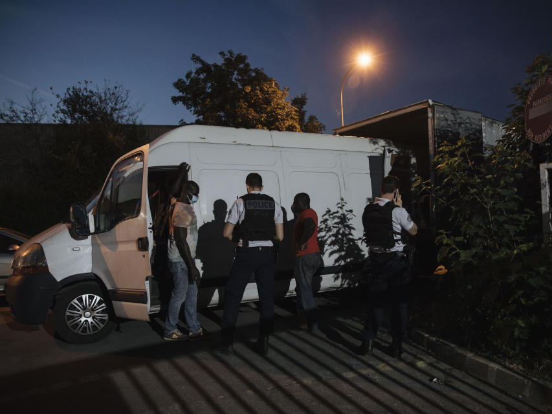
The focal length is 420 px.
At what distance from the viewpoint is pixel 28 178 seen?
16.5m

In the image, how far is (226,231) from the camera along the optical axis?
4.32 meters

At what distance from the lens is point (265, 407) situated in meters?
3.16

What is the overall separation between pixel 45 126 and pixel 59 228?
14.3 m

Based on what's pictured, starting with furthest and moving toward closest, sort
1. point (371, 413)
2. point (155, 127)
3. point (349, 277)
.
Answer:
point (155, 127) > point (349, 277) > point (371, 413)

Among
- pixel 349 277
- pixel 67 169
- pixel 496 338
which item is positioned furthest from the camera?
pixel 67 169

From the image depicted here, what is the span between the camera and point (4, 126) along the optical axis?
67.0 feet

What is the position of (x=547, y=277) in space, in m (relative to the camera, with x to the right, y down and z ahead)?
(2.26, 0.59, 3.47)

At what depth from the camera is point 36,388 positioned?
3651 mm

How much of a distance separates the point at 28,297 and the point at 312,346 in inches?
123

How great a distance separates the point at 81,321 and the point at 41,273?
0.69m

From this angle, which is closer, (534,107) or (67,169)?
(534,107)

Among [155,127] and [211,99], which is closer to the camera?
[211,99]

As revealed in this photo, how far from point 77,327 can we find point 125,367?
43.5 inches

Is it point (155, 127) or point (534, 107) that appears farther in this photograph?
point (155, 127)

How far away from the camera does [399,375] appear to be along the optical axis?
373 centimetres

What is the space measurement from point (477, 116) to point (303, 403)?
16.8 ft

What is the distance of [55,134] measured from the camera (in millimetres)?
16303

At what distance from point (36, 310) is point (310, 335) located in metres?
3.07

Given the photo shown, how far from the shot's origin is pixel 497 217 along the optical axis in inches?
155

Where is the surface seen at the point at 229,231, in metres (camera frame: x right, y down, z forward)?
(-0.47, 0.25, 4.32)

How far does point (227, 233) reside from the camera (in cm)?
432

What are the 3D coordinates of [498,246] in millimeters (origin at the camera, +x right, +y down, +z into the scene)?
(2122, 379, 3984)
